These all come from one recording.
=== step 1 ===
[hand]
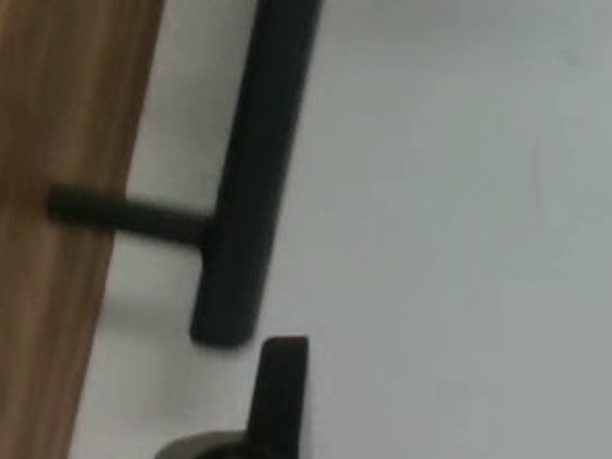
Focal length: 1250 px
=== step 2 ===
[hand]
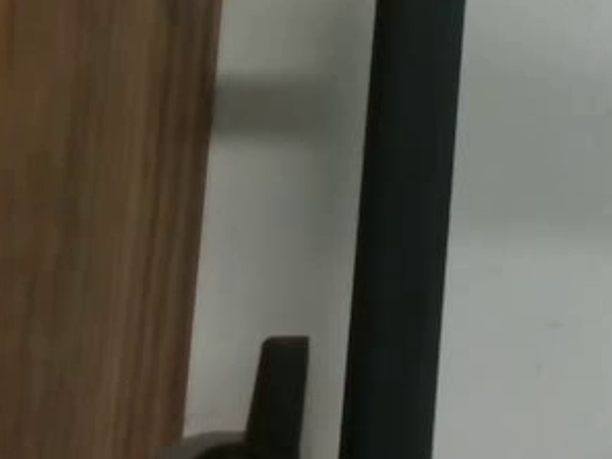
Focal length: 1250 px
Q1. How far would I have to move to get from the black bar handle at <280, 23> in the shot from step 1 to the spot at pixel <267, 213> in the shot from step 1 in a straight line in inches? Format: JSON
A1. {"answer_in": 1.9}

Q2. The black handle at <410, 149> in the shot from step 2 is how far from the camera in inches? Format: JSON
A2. {"answer_in": 8.6}

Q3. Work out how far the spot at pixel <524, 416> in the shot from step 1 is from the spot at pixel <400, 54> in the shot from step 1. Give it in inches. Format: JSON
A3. {"answer_in": 4.5}

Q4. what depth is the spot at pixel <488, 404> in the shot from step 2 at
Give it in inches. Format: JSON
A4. {"answer_in": 10.9}

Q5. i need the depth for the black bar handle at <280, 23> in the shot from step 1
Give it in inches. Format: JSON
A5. {"answer_in": 12.5}

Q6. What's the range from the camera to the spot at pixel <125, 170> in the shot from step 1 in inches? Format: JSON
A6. {"answer_in": 14.9}

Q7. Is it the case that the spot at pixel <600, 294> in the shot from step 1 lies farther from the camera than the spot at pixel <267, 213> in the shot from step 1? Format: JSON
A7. {"answer": true}

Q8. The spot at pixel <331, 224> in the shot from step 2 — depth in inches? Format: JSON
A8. {"answer_in": 11.2}

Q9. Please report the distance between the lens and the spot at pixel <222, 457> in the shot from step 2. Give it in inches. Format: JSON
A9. {"answer_in": 5.2}

